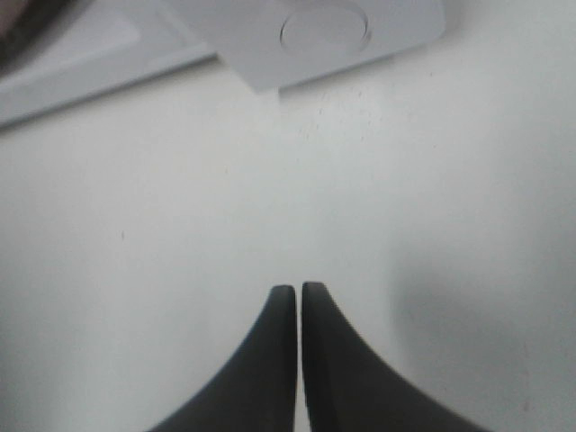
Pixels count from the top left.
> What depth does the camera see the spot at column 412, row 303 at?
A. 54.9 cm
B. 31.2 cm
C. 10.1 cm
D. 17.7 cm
D
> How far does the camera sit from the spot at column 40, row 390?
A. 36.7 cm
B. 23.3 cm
B
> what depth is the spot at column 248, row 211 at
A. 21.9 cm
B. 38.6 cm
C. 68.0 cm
A
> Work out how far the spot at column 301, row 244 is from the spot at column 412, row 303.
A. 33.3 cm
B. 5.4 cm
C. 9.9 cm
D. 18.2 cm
B
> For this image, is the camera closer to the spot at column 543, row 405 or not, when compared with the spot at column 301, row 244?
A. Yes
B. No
A
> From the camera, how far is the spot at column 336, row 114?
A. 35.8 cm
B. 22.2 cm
B
